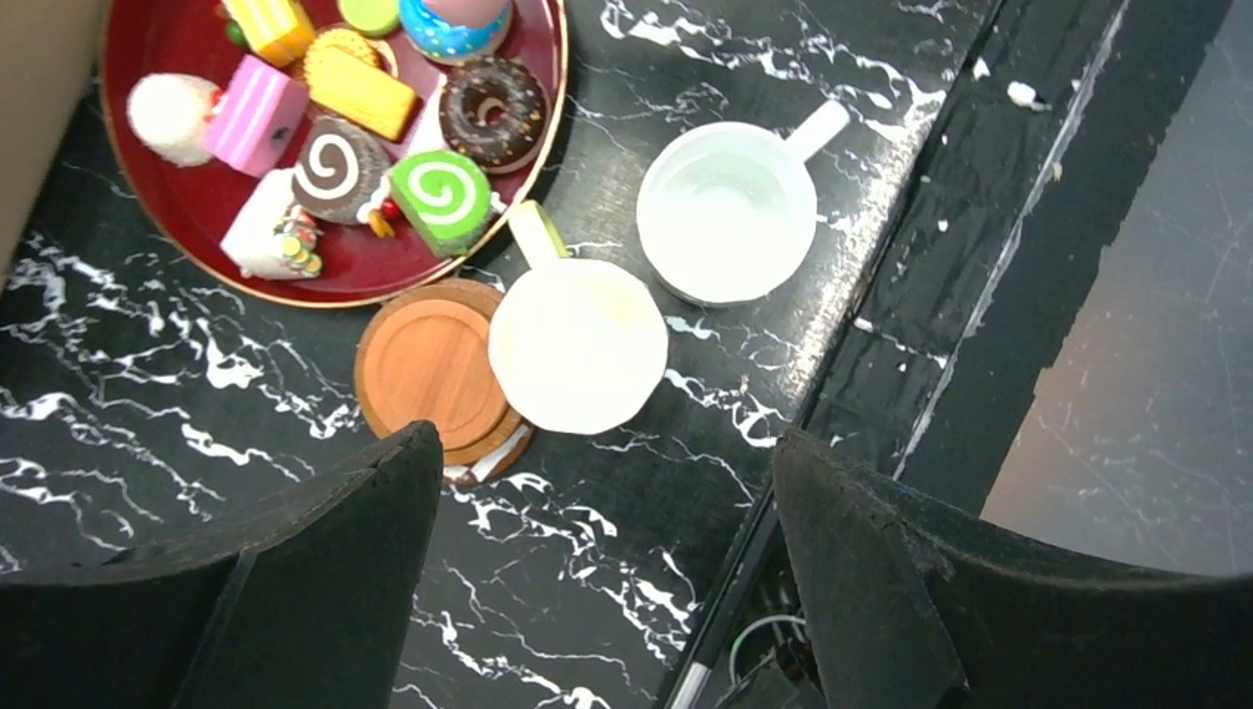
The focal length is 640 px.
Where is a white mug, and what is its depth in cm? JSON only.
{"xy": [577, 338], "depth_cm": 29.9}
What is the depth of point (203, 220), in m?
0.421
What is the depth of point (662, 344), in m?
0.291
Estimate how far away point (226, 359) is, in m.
0.430
